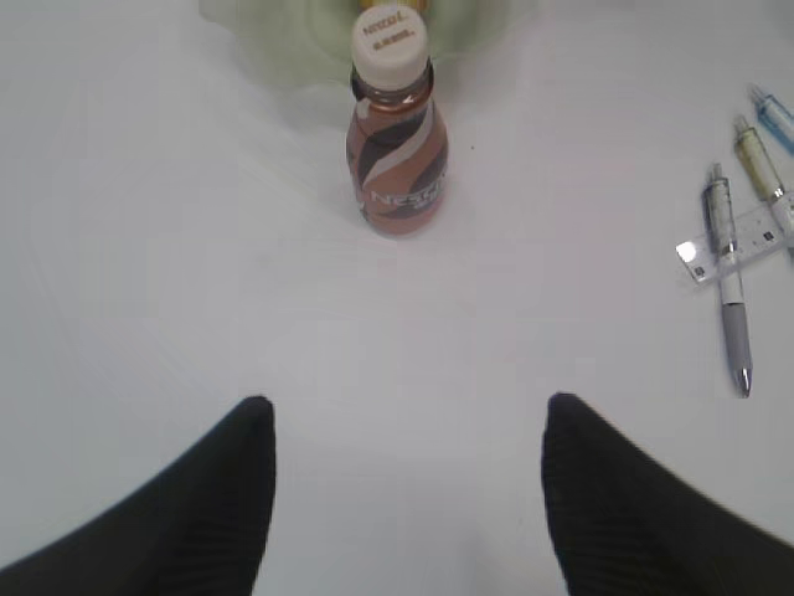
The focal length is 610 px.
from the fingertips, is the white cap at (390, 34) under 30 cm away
yes

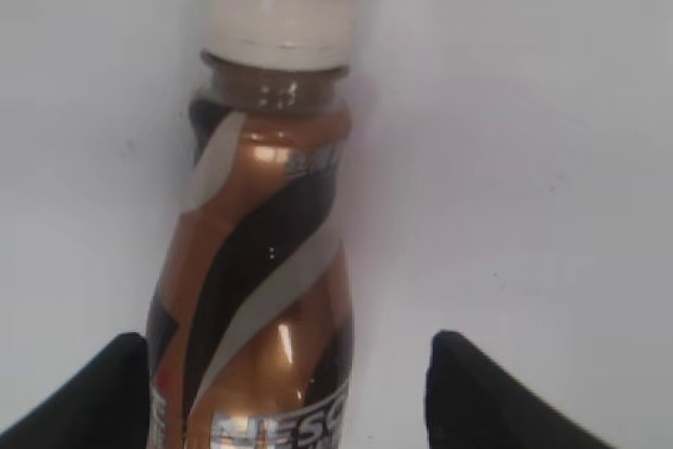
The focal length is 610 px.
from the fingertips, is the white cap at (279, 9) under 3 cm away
no

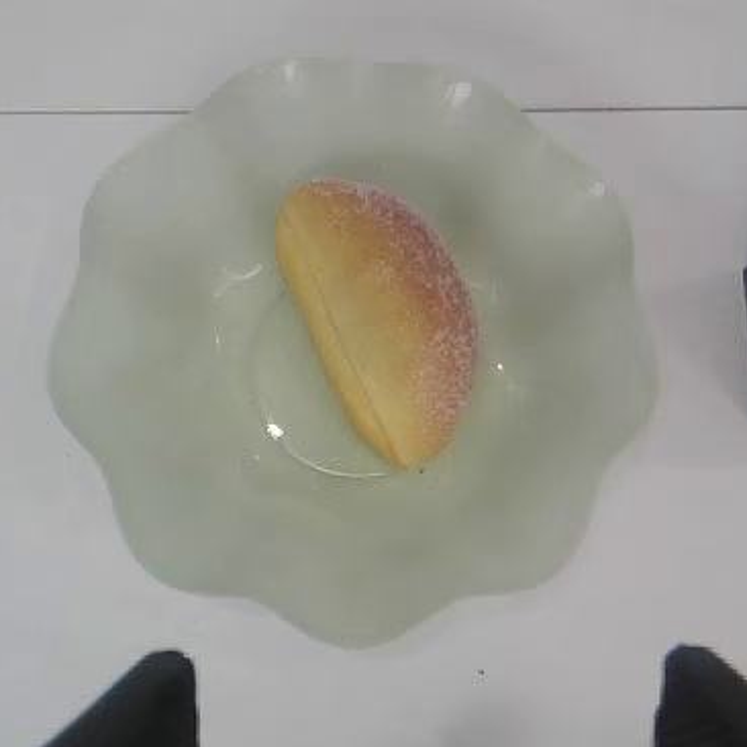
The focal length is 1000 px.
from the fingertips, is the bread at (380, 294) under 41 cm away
yes

